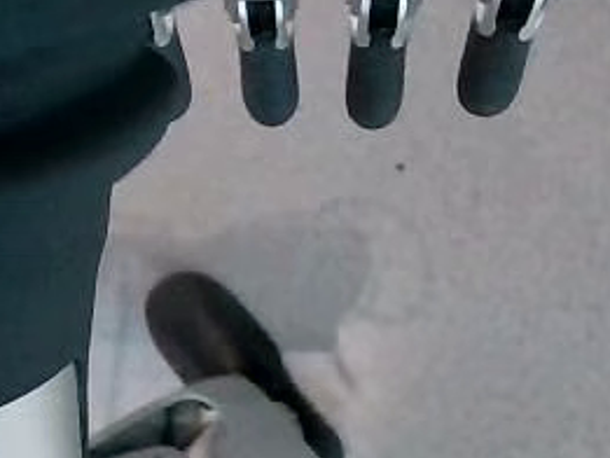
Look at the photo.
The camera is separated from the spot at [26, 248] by 7.3 cm.
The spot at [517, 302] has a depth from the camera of 56.1 cm.
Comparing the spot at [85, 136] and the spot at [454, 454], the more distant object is the spot at [454, 454].
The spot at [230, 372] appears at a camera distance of 52.6 cm.
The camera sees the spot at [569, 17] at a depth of 59.2 cm.
